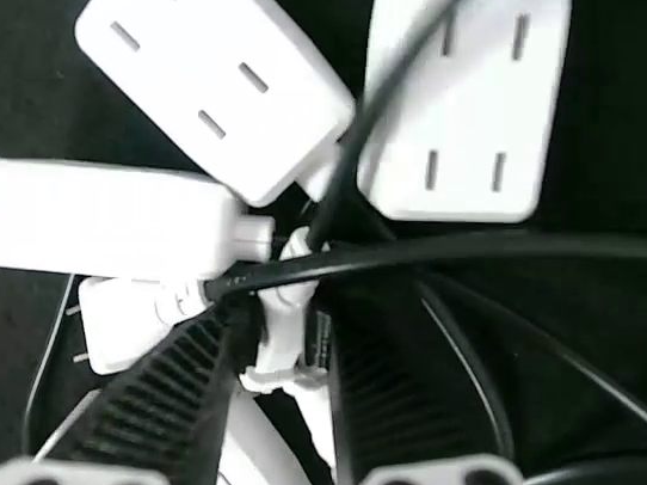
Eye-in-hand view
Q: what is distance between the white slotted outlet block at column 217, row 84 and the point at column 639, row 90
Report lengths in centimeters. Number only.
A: 7.8
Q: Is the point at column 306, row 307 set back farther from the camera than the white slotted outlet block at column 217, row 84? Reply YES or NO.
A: YES
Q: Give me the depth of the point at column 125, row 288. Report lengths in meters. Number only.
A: 0.122
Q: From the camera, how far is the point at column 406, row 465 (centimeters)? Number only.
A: 8.1
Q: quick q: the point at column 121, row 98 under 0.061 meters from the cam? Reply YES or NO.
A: NO
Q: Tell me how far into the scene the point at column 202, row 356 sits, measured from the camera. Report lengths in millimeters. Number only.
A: 103
